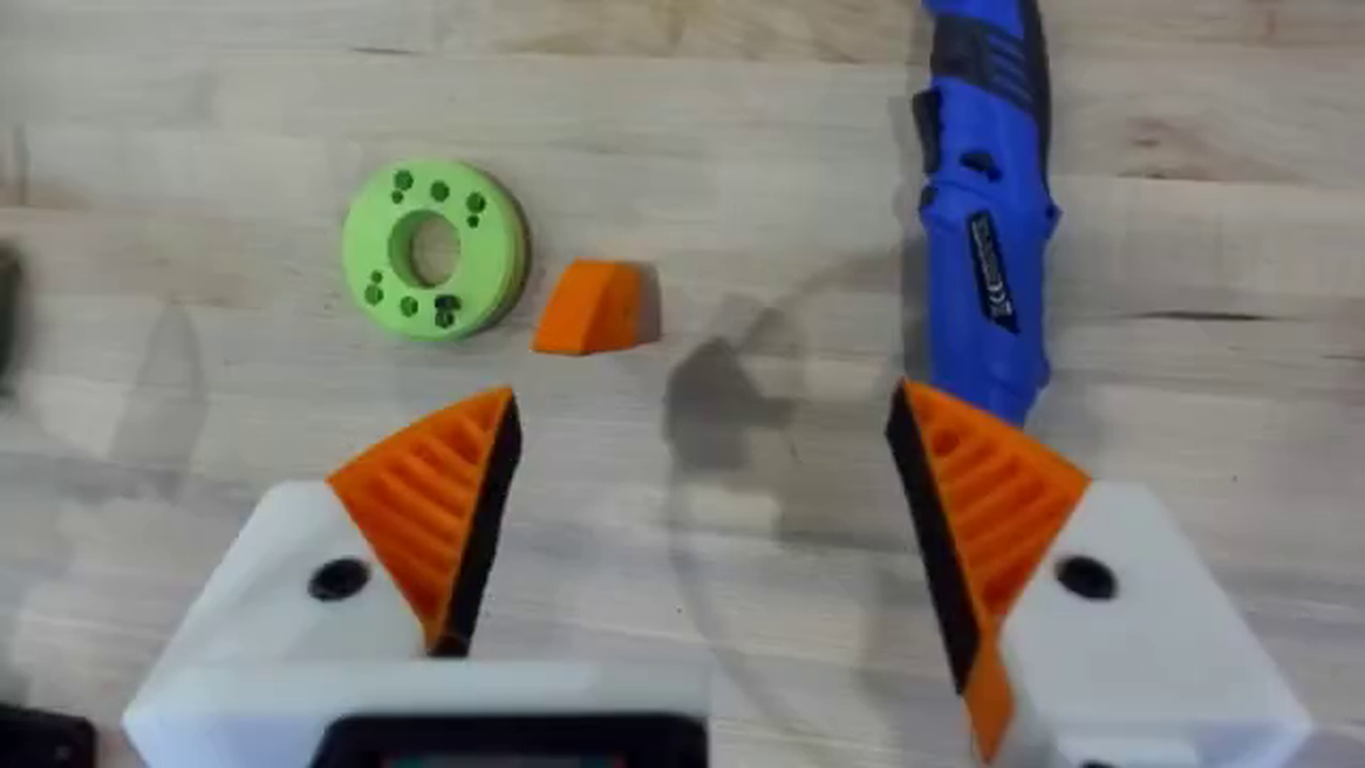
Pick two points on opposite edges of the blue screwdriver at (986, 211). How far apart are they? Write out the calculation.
Real size ≈ 5.3 cm
Endpoints: (921, 215), (1056, 207)
Size in pixels = √((1056 - 921)² + (215 - 207)²) = 135 px
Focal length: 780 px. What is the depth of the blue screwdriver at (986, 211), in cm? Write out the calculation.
Distance from the camera = focal length · real size / size in pixels = 780 · 5.3 / 135 = 30.6 cm
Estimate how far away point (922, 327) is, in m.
0.35
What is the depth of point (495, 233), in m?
0.36
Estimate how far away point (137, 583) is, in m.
0.43
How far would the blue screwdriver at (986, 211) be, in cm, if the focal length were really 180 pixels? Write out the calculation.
Distance from the camera = focal length · real size / size in pixels = 180 · 5.3 / 135 = 7.1 cm
